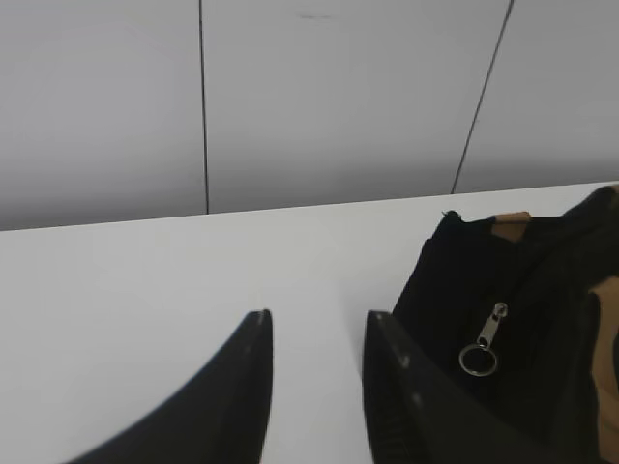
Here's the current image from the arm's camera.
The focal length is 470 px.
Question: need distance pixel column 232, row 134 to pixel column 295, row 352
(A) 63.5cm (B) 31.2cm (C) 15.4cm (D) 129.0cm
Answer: (B)

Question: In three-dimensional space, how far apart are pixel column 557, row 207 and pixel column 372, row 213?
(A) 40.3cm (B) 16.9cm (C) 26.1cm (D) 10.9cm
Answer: (C)

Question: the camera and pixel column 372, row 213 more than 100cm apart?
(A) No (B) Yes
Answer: (A)

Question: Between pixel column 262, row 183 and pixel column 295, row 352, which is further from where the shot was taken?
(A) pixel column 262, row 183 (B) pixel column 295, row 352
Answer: (A)

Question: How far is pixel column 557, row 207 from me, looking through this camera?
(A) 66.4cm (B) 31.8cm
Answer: (A)

